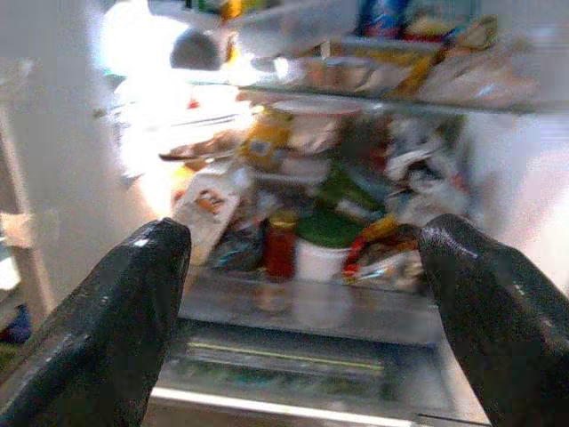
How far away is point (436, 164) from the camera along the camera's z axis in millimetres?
457

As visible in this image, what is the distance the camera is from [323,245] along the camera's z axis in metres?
0.49

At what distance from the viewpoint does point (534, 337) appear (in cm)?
6.1

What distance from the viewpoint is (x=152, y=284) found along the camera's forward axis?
7.4 centimetres

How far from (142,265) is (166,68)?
44.8 cm

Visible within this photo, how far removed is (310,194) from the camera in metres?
0.50

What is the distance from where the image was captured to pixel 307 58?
38.6 centimetres

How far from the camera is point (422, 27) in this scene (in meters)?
0.55

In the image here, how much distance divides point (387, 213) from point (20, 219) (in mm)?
424

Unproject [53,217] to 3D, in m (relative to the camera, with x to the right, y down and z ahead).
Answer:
(-0.238, 0.010, 0.374)

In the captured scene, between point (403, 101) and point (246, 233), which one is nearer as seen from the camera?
point (403, 101)

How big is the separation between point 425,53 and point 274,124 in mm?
220

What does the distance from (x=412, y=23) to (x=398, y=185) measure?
26.6 cm

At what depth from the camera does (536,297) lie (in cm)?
6.3

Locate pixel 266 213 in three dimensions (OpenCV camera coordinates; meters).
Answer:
(-0.023, 0.007, 0.512)

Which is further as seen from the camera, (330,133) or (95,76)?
(330,133)

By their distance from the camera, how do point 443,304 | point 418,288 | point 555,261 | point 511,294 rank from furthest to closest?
point 418,288, point 555,261, point 443,304, point 511,294

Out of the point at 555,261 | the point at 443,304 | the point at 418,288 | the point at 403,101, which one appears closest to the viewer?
the point at 443,304

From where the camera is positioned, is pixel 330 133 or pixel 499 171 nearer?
pixel 499 171

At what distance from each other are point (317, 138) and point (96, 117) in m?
0.31

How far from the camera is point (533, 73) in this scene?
14.71 inches

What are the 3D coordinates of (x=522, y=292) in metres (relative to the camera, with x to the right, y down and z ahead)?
(0.044, 0.015, 0.065)

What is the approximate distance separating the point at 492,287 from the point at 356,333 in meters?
0.50
